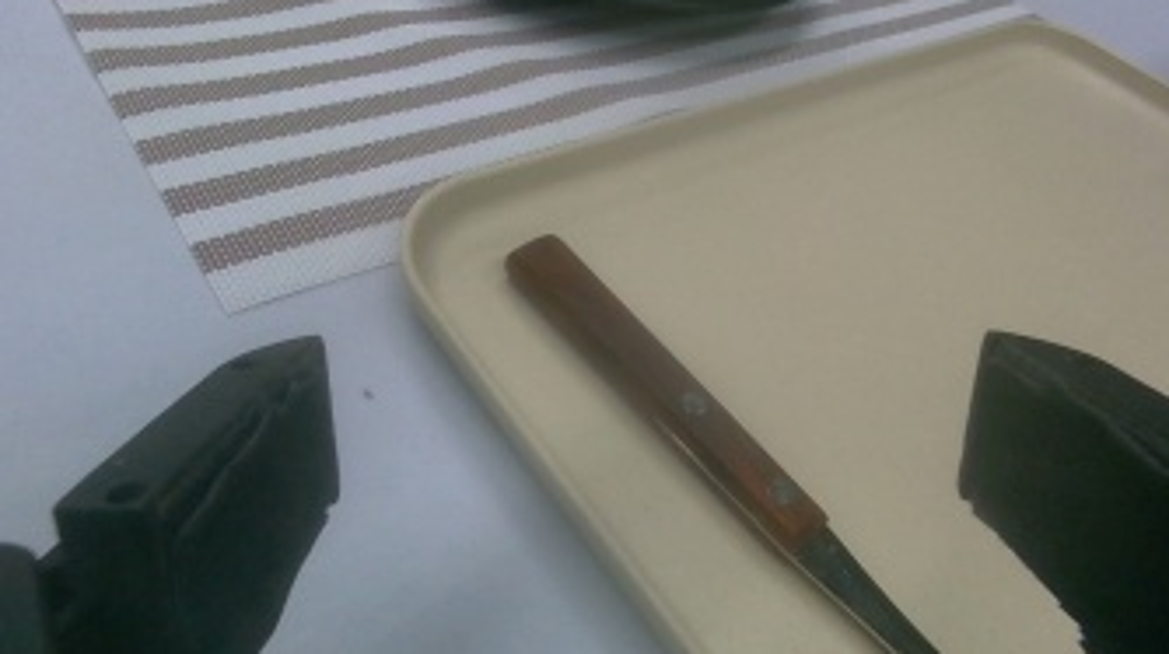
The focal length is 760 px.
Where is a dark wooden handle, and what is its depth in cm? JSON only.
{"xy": [551, 274], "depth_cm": 19.2}
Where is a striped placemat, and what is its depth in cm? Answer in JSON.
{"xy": [330, 68], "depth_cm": 25.2}
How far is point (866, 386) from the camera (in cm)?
20.2
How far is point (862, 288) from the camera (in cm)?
22.9
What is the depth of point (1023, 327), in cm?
23.2
